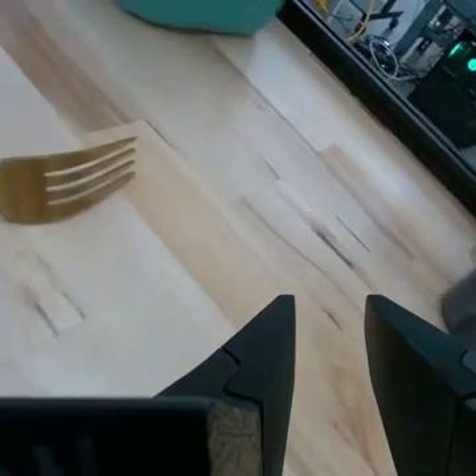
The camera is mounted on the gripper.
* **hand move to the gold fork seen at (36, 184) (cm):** 10.3 to the left; 2.0 up; 5.5 forward
